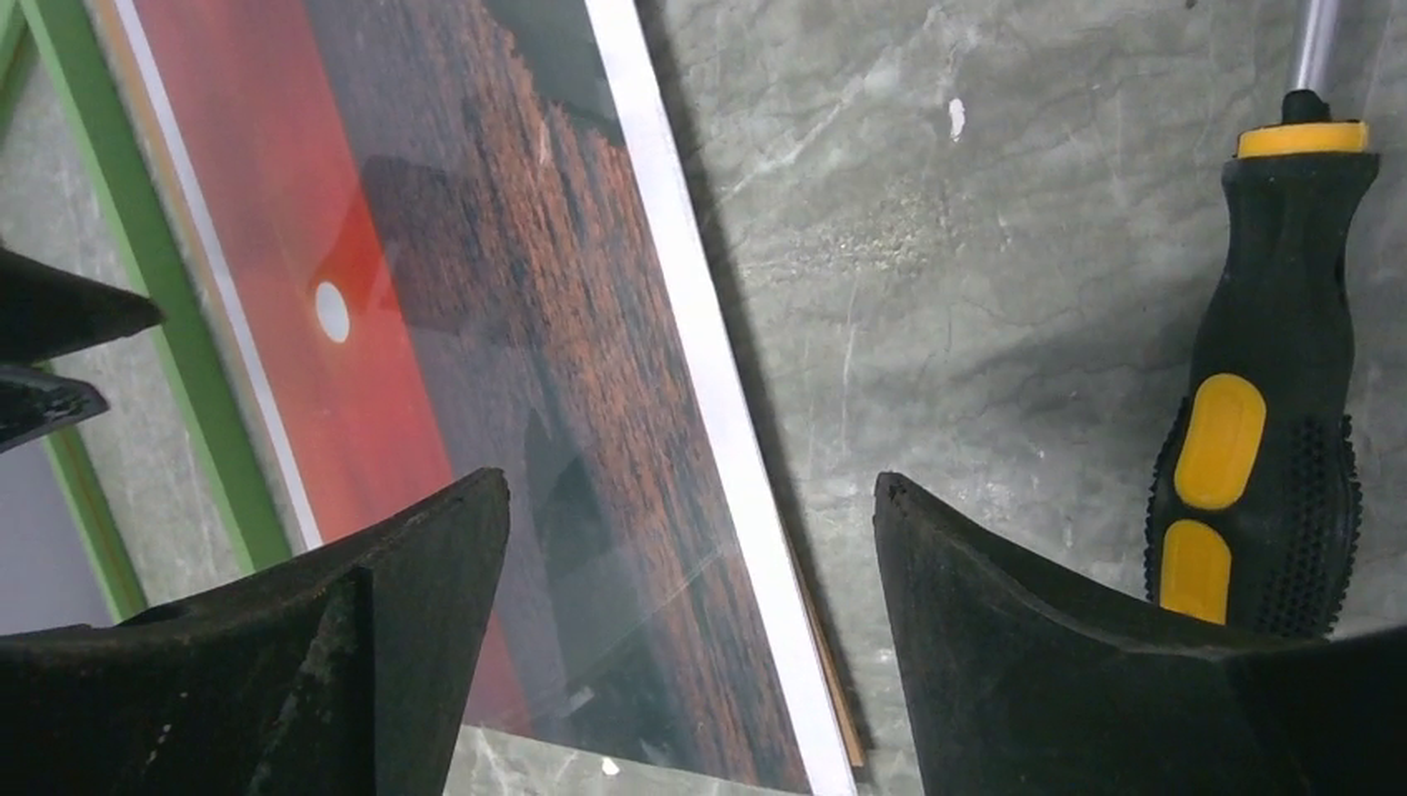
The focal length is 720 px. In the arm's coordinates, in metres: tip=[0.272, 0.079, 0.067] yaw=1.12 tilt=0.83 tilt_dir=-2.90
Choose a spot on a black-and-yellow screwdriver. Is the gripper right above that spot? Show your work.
Black-and-yellow screwdriver: at (1260, 431)
Where the gripper would land: (817, 418)
Gap right in the image ≈ 0.094 m
Gap up in the image ≈ 0.020 m
Image right, in the arm's axes = (cos(yaw), sin(yaw)) = (cos(1.12), sin(1.12)) = (0.436, 0.900)
Image up, in the arm's axes = (-sin(yaw), cos(yaw)) = (-0.900, 0.436)
Move = gap right · image right + gap up · image up = 0.094 · (0.436, 0.900) + 0.020 · (-0.900, 0.436) = (0.023, 0.093) m
New position = tip + move = (0.272, 0.079) + (0.023, 0.093) = (0.295, 0.172) m
Distance to move = √(0.023² + 0.093²) = 0.096 m
Lined up (within 0.02 m)? 0.096 ≥ 0.02, so no
